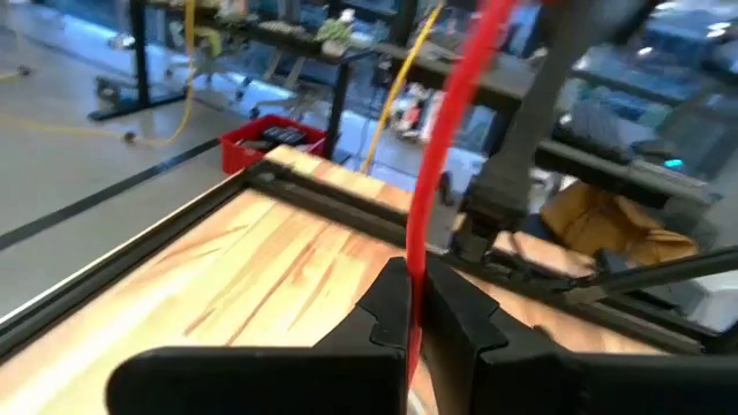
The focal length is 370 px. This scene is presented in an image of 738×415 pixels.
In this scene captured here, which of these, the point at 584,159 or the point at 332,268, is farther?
the point at 584,159

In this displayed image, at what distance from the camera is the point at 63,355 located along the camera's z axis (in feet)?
1.043

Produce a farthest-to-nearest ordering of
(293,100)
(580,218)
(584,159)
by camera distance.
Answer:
(293,100) > (580,218) > (584,159)

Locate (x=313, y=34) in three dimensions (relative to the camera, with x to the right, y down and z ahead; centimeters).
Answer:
(-28.8, -85.7, 179.6)

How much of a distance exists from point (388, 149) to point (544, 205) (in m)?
1.810

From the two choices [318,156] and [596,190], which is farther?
[318,156]

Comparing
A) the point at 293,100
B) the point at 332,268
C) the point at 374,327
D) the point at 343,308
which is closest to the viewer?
the point at 374,327

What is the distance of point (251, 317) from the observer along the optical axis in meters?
0.398

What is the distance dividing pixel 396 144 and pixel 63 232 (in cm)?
225.7

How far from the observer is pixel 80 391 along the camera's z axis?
29.9cm

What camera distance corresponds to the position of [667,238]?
3.455 feet

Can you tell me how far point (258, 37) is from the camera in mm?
1757

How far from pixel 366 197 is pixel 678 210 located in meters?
0.671

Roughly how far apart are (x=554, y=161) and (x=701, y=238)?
1.994ft

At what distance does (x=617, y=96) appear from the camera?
2873 mm

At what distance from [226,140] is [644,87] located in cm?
301.7

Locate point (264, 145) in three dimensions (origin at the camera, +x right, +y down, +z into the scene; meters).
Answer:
(-0.635, -0.385, 2.195)

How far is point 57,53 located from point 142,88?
116.9 cm

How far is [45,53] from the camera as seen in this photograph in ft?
9.728

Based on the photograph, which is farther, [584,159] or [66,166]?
[66,166]

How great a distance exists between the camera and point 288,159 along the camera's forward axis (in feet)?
2.307

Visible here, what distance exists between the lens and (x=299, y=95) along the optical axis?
2.799 meters

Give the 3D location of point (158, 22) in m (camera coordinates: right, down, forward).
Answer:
(-1.890, -1.668, 3.263)
